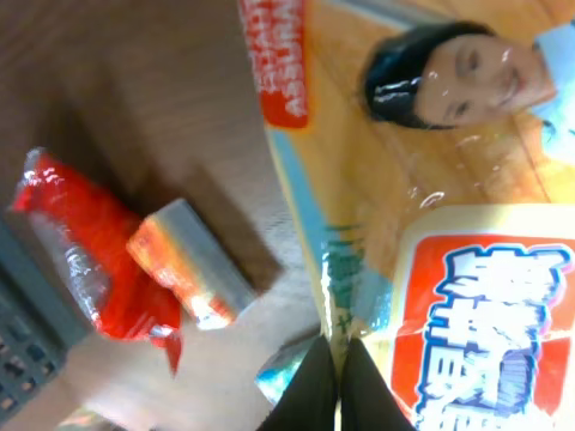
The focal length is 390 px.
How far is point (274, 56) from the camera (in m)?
0.14
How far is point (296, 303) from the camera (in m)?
0.22
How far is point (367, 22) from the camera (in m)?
0.12
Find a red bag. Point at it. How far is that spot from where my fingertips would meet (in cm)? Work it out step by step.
Where the fingertips would meet: at (335, 357), depth ≈ 9.5 cm
Red bag: at (83, 223), depth ≈ 22.1 cm
Ahead = object depth - fingertip depth = 22.1 - 9.5 = 12.6 cm
Right of the fingertips ≈ -14.5 cm
Down from the fingertips ≈ -3.0 cm
Distance = sqrt(ahead^2 + right^2 + down^2) = sqrt(12.6^2 + (-14.5)^2 + (-3.0)^2) = 19.4 cm
